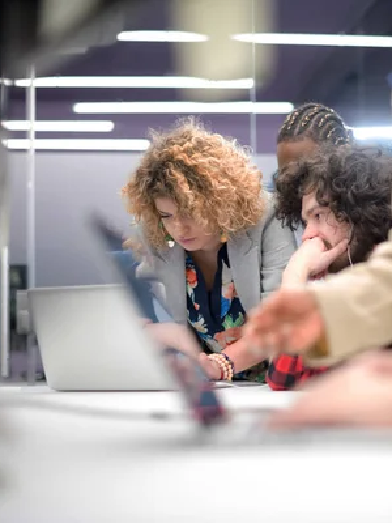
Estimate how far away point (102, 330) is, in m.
1.568
